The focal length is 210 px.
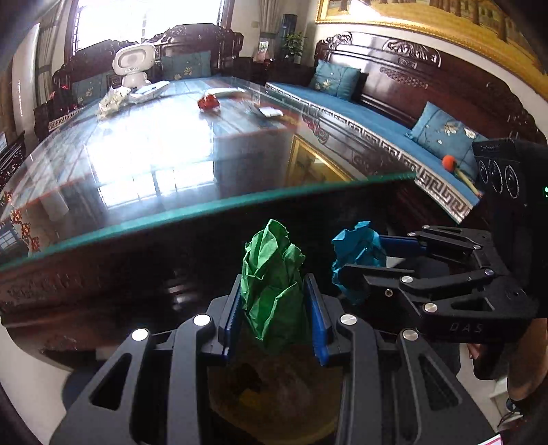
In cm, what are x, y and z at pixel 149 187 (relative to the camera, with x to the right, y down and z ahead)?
(-14.0, -4.6, 20.4)

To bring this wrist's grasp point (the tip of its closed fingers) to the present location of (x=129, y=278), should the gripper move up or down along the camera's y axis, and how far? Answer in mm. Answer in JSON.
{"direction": "down", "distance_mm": 30}

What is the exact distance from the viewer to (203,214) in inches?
7.53

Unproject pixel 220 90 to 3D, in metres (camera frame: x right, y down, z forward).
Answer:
(-0.177, -0.446, 0.558)

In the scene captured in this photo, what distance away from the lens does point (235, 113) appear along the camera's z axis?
0.425 meters

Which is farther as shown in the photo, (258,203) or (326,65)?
(326,65)

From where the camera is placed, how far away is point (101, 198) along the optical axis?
0.182m

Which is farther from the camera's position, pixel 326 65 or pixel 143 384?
pixel 326 65

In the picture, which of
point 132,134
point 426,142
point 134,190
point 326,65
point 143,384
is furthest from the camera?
point 326,65

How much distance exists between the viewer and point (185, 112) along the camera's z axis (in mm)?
414

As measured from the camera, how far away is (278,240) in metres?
0.110

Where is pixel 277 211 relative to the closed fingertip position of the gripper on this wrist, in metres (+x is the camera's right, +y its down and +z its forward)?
(0.004, -0.054, 0.105)

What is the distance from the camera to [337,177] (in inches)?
10.58

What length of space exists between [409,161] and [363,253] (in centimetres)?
76.4

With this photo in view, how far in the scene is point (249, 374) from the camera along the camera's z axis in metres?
0.433

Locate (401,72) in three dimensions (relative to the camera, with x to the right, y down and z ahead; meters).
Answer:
(0.872, -1.073, 0.945)

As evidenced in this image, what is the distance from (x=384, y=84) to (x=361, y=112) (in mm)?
403

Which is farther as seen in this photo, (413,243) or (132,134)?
(132,134)

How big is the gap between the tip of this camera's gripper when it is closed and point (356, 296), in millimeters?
62

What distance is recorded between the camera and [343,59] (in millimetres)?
1328

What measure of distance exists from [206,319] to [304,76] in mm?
2060

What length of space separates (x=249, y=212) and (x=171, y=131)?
24.9 cm

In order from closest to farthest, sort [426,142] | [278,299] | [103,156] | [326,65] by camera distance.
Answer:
[278,299] → [103,156] → [426,142] → [326,65]

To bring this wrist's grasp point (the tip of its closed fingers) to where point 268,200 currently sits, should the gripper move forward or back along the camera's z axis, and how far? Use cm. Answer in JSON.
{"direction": "forward", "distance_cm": 8.6}

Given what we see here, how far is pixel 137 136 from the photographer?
30.2 centimetres

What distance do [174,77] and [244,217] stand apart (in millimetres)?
2141

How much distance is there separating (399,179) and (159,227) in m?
0.363
